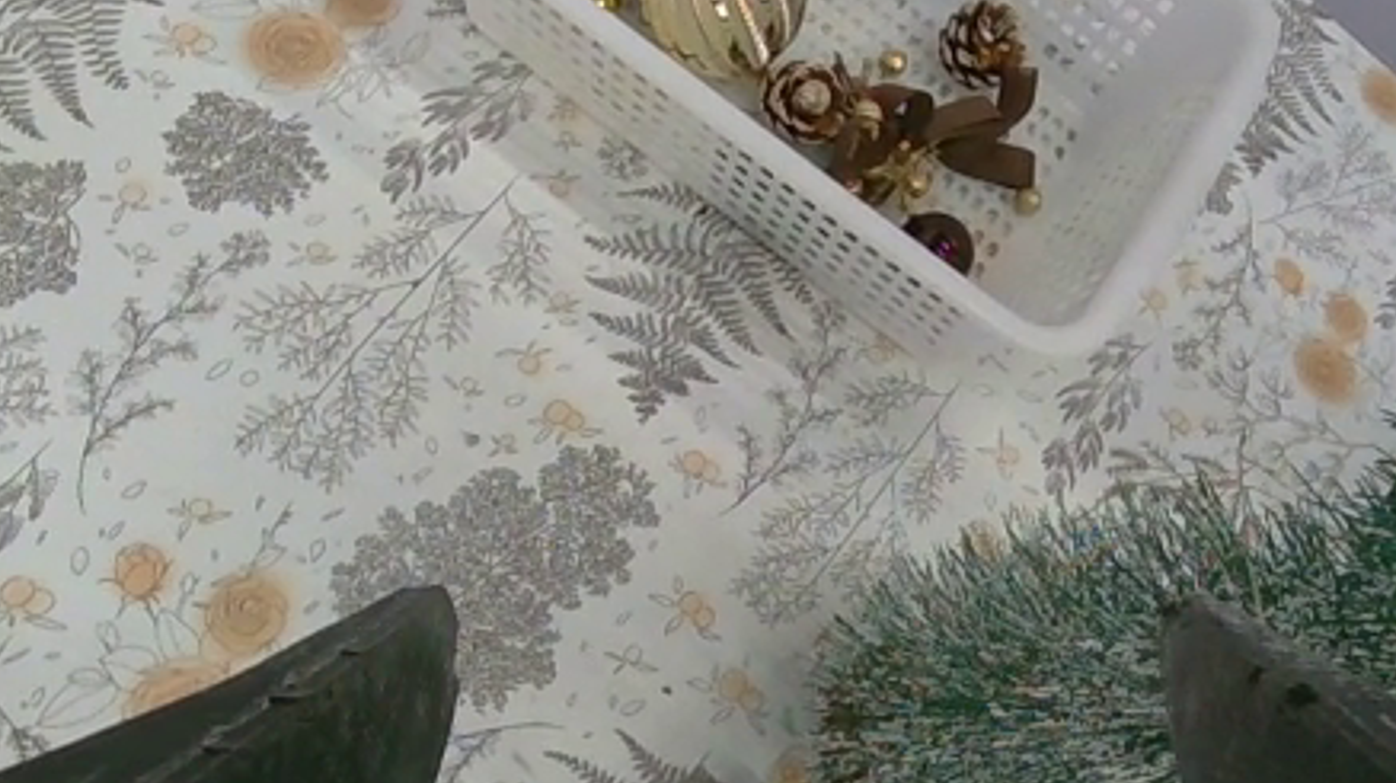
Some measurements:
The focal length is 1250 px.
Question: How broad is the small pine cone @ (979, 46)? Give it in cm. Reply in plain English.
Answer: A grasp on the small pine cone @ (979, 46) requires a jaw opening of about 3.9 cm.

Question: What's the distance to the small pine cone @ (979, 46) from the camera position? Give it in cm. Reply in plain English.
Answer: The small pine cone @ (979, 46) has a depth from the camera of 61.3 cm.

